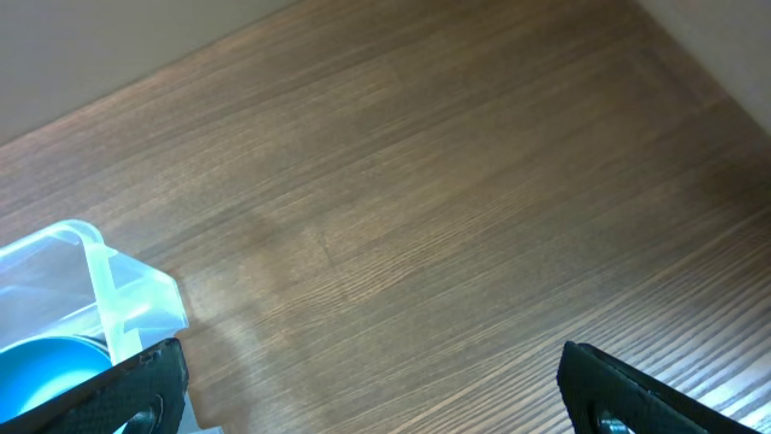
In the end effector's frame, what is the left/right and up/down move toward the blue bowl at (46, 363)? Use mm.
left: 304 mm, down: 195 mm

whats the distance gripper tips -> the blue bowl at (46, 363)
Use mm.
407 mm

